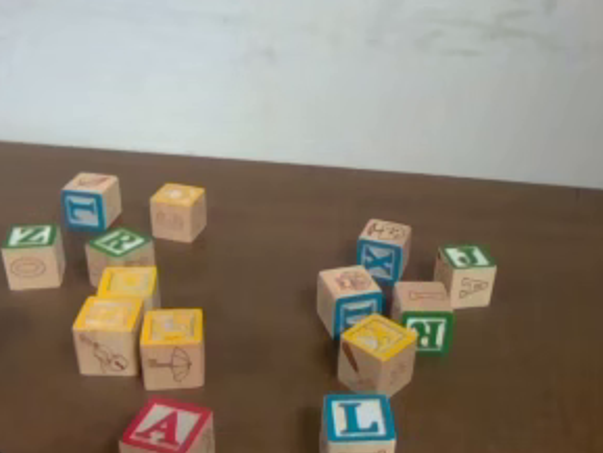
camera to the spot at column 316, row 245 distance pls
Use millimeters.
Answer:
Approx. 501 mm.
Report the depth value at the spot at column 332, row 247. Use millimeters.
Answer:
Approx. 499 mm.
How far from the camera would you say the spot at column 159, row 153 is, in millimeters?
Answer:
Approx. 647 mm.
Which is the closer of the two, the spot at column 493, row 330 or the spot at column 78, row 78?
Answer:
The spot at column 493, row 330.
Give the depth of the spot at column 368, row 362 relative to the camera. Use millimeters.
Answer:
Approx. 344 mm.
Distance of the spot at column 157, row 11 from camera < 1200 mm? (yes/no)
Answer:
Yes.
